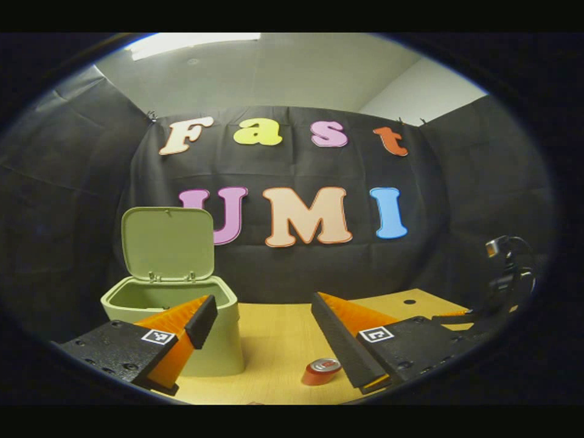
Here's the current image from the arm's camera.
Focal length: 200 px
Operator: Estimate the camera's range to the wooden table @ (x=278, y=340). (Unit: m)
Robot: Its depth is about 0.482m.
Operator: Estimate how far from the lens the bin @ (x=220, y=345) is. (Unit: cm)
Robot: It's roughly 21.8cm from the lens.
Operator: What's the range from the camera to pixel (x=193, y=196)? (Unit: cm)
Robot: 74.8cm, roughly.
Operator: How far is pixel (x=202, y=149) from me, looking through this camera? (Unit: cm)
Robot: Pixel (x=202, y=149) sits about 80.4cm away.
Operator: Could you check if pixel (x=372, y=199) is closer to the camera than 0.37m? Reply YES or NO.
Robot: NO
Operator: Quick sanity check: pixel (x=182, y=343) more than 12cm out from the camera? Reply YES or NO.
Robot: NO
